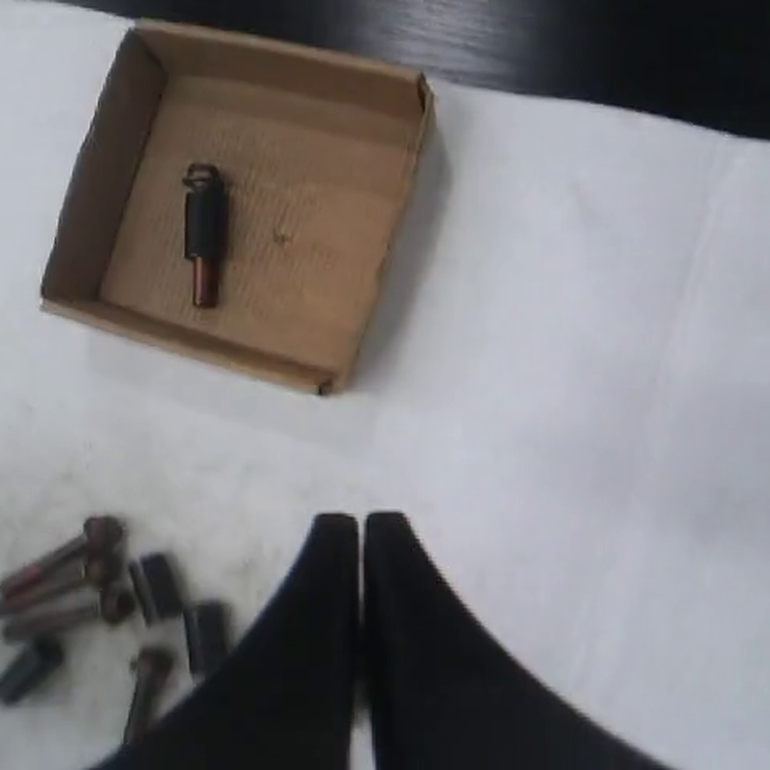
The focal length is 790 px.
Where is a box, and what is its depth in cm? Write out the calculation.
Position in the image: (185, 340)
Edge pixels: (188, 355), (284, 44)
Size in the image = √((284 - 188)² + (355 - 44)²) = 325 px
Actual size ≈ 15.5 cm
Distance from the camera = focal length × actual size / size in the image = 790 × 15.5 / 325 = 37.7 cm
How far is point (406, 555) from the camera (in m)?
0.100
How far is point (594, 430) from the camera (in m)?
0.363
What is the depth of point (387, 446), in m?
0.384
